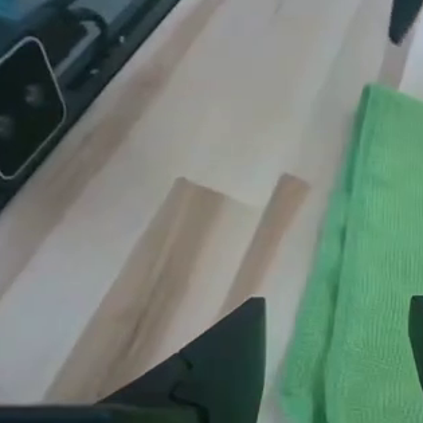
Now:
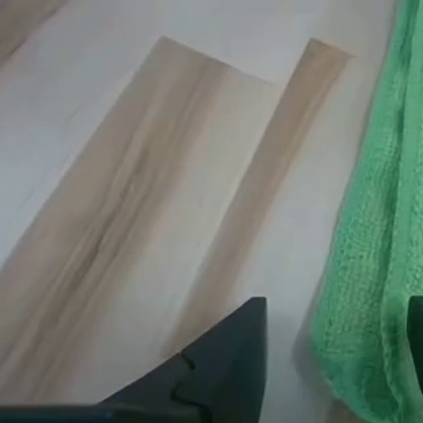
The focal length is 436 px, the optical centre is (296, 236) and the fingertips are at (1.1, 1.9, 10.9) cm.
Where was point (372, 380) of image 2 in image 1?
[318, 419]
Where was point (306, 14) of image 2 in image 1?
[279, 153]
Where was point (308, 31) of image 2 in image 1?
[281, 166]
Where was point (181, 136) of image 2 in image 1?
[192, 249]
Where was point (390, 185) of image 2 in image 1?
[334, 283]
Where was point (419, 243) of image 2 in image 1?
[353, 324]
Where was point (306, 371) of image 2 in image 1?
[275, 413]
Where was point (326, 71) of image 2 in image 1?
[293, 198]
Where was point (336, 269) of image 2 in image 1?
[297, 343]
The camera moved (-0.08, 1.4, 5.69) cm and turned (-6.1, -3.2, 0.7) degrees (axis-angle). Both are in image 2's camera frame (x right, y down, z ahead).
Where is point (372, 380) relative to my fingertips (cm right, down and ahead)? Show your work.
Match in image 1: (318, 419)
Lens distortion: small
Corrected for the turn = (318, 419) rotated by (6.1, 3.2, -0.7) degrees = (343, 367)
Parallax in x = 343 - 372 = -29 px
Pixels from centre = 343 - 296 = 47 px
Depth = (focal length · move right - pixels from centre · move ahead) / parallax = (436 · (-0.08) - 47 · 5.69) / (-29) = (-34.88 - 267.43) / (-29) = -302.31 / (-29) = 10.4 cm
Right of the camera = (x - centre x) · depth / focal length = (372 - 296) · 10.4 / 436 = 1.8 cm
Down from the camera = (y - centre y) · depth / focal length = (380 - 236) · 10.4 / 436 = 3.4 cm
From the fingertips = (right, down, depth) - fingertips = (1.8, 3.4, 10.4) - (1.1, 1.9, 10.9) = (0.7, 1.5, -0.5) cm
If I closed now, would that point be between the fingertips? maybe
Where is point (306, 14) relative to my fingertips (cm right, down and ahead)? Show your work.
Match in image 1: (279, 153)
Lens distortion: small
Corrected for the turn = (279, 153) rotated by (6.1, 3.2, -0.7) degrees = (302, 104)
Parallax in y = 104 - 14 = 90 px
Pixels from centre = 104 - 236 = -132 px
Depth = (focal length · move down - pixels from centre · move ahead) / parallax = (436 · 1.4 - (-132) · 5.69) / 90 = (610.4 - (-751.08)) / 90 = 1361.48 / 90 = 15.1 cm
Right of the camera = (x - centre x) · depth / focal length = (306 - 296) · 15.1 / 436 = 0.3 cm
Down from the camera = (y - centre y) · depth / focal length = (14 - 236) · 15.1 / 436 = -7.7 cm
From the fingertips = (right, down, depth) - fingertips = (0.3, -7.7, 15.1) - (1.1, 1.9, 10.9) = (-0.8, -9.6, 4.2) cm
If I closed now, would that point be between the fingertips? no
